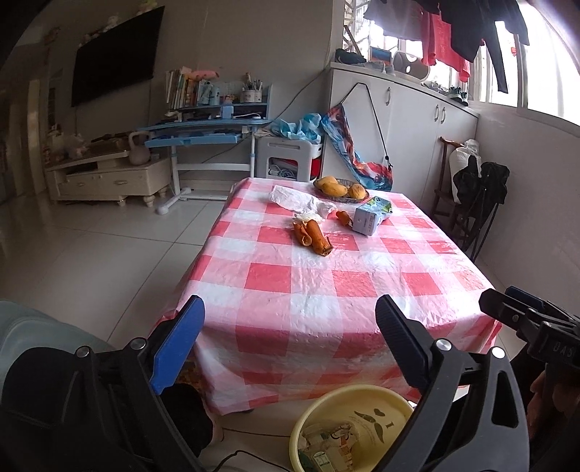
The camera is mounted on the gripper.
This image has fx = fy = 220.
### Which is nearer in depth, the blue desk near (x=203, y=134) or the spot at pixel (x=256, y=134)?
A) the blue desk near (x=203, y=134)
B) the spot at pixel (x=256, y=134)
A) the blue desk near (x=203, y=134)

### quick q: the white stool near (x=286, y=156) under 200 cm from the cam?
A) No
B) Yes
B) Yes

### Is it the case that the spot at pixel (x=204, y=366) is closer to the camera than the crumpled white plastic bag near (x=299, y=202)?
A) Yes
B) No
A) Yes

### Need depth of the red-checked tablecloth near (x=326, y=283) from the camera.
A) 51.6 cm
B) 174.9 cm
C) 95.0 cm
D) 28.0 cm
D) 28.0 cm

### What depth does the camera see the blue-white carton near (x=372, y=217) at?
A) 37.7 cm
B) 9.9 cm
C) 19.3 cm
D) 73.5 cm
A) 37.7 cm

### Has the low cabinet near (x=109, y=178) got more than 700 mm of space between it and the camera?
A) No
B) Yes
B) Yes

